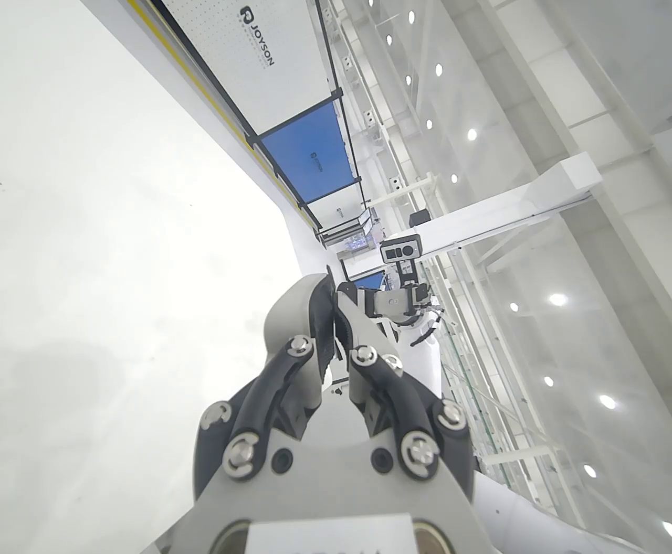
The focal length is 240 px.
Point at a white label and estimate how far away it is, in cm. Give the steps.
Pixel: (367, 533)
Edges: (248, 533), (413, 533)
Span in pixels = 413 − 248 = 165 px
Real span ≈ 3.6 cm
Distance = focal length × real span / span in pixels = 240 × 3.6 / 165 = 5.2 cm
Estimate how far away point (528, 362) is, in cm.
398.9
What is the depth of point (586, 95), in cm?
216.2
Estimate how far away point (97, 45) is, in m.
0.28
